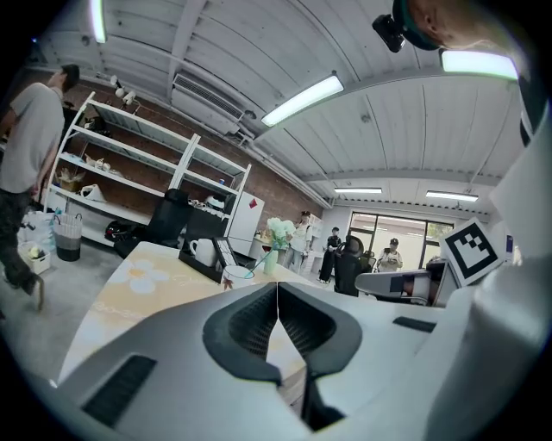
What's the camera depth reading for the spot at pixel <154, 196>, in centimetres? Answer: 170 centimetres
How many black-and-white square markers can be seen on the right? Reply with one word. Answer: One
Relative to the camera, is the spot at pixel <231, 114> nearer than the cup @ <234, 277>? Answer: no
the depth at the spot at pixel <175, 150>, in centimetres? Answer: 179 centimetres
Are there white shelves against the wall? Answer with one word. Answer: Yes
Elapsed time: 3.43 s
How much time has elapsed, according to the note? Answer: The elapsed time is 3.43 s.
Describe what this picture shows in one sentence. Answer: A fisheye view past a gripper's black fingers shows a workshop-like room with a table, white shelves along a brick wall, and several people in the room.
